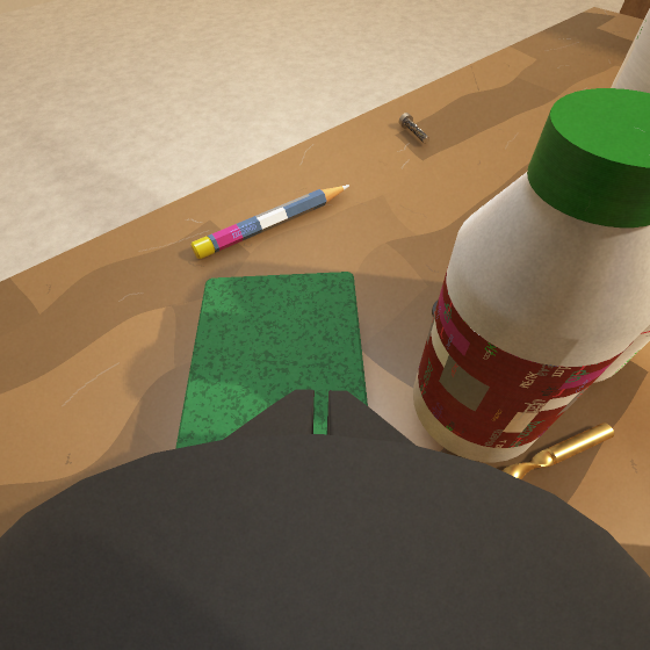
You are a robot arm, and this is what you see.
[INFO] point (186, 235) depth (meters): 0.243
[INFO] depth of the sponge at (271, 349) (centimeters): 16.4
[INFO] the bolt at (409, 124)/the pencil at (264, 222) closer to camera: pencil
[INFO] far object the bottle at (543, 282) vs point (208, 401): point (208, 401)
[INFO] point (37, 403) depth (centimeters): 18.0
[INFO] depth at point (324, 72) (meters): 2.424
